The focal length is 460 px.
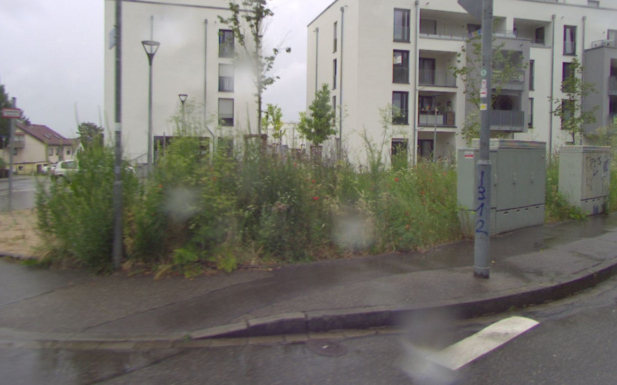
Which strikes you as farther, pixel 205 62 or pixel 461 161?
pixel 205 62

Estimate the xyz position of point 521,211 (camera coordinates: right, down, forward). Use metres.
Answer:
(3.89, 0.32, 8.62)

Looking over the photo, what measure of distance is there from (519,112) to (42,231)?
3448 cm

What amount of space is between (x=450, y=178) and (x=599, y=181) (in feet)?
14.8

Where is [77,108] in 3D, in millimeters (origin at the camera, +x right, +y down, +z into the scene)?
(-2964, -1031, 5771)

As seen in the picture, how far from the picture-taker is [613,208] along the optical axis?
12012mm

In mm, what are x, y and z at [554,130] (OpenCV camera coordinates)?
(19617, -4823, 37235)

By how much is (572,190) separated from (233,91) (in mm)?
32784

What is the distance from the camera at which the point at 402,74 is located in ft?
110

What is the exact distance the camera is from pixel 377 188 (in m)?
7.83

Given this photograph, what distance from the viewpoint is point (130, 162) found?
618 cm

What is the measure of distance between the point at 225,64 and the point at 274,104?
9.40 meters

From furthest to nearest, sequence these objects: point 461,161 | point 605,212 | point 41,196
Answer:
point 605,212, point 461,161, point 41,196

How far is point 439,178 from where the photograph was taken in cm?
945

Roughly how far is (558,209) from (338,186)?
579 centimetres

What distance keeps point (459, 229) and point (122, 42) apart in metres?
5.67

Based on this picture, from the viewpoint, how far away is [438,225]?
7.84m

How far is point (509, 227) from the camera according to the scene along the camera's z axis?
27.4 feet

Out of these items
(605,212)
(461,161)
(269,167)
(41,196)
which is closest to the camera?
(41,196)

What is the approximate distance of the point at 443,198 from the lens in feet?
29.4

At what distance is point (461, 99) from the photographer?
34.8 meters

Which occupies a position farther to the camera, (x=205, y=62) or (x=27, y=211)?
(x=205, y=62)

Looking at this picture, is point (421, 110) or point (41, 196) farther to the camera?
point (421, 110)
